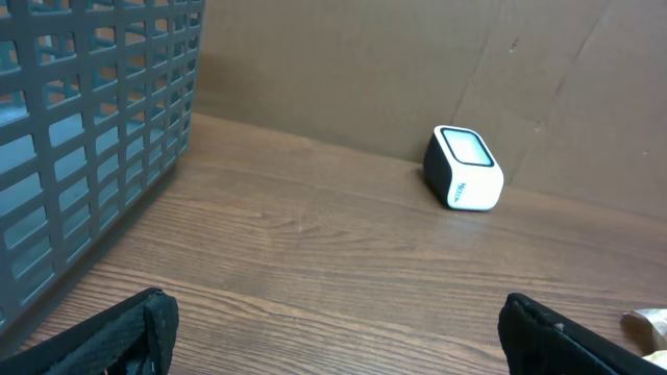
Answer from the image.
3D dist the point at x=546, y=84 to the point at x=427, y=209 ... 28.4 cm
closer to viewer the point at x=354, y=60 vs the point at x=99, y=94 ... the point at x=99, y=94
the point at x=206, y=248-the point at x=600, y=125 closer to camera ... the point at x=206, y=248
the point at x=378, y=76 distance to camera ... 55.5 cm
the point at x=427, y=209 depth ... 49.2 cm
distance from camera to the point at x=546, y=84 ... 53.3 cm
